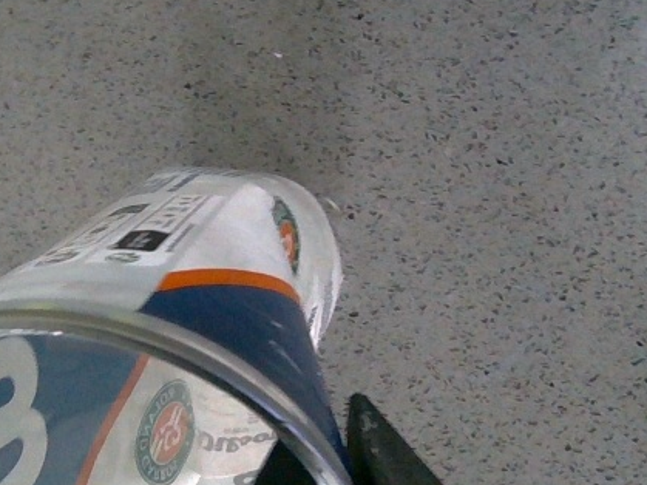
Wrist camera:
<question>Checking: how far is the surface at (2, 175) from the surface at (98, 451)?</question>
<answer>around 22.6 centimeters</answer>
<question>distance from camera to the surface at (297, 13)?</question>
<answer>around 26.9 centimeters</answer>
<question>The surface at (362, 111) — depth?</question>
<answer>around 26.9 centimeters</answer>
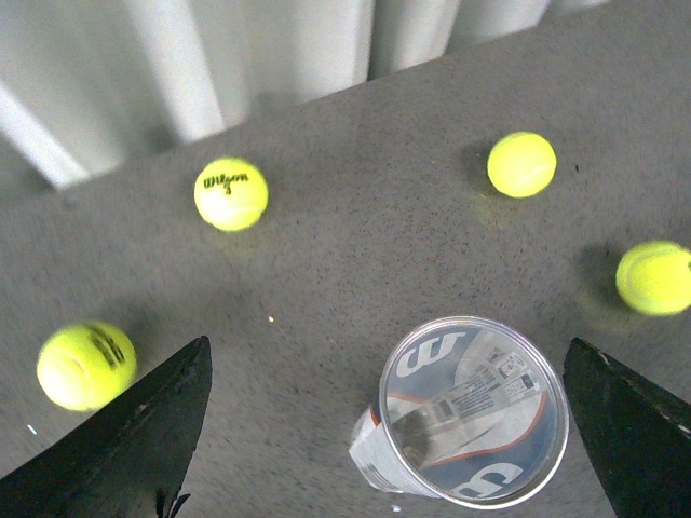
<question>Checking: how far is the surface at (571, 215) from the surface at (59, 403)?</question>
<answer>around 51.5 centimeters</answer>
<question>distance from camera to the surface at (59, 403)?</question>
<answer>around 32.2 centimeters</answer>
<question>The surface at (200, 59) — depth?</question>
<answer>around 39.9 centimeters</answer>
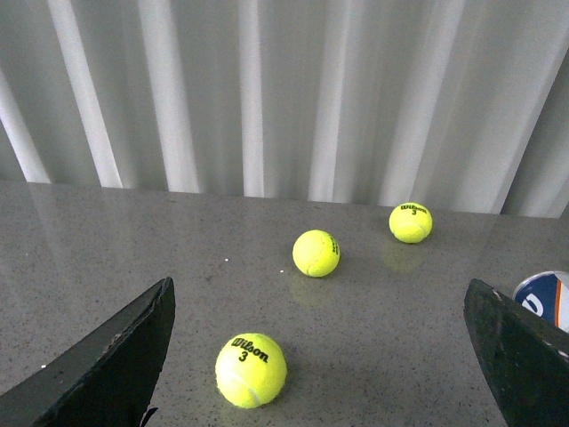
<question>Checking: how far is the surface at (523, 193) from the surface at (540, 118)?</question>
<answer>around 15.2 centimeters</answer>
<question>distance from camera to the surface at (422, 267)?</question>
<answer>around 55.7 centimeters</answer>
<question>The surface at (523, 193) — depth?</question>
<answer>around 70.4 centimeters</answer>
